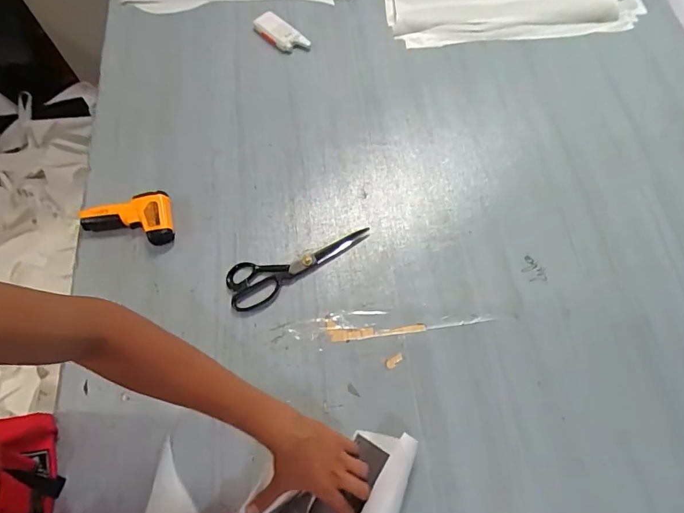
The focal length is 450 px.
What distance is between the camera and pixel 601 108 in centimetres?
102.0

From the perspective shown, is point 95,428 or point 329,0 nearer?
point 95,428

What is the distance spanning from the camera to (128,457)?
25.01 inches

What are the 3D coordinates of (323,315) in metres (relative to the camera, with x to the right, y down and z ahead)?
(-0.029, 0.093, 0.700)

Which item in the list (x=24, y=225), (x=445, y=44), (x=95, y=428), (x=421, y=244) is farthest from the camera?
(x=24, y=225)

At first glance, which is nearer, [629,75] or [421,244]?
[421,244]

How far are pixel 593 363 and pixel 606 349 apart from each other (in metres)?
0.029

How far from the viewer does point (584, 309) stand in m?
0.695

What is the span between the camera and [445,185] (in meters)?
0.806

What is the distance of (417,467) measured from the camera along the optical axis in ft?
2.070

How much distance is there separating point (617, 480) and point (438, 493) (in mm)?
245

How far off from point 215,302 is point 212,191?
0.802ft

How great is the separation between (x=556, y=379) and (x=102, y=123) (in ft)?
2.968

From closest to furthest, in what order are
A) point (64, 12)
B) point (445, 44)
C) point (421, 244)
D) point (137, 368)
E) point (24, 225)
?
point (137, 368) → point (421, 244) → point (445, 44) → point (64, 12) → point (24, 225)

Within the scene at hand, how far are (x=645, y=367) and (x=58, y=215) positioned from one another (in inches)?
64.84

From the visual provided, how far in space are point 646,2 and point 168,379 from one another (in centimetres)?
123.2

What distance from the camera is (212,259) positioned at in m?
0.727

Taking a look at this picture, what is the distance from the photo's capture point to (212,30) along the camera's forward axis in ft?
3.275

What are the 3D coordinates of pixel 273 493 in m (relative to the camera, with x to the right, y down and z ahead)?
(-0.081, 0.281, 0.531)

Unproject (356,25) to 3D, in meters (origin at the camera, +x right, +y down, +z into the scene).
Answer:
(0.032, -0.516, 1.004)

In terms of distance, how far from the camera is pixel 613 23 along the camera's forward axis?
0.968 meters

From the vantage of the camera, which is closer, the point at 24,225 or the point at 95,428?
the point at 95,428

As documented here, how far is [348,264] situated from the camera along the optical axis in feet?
2.428
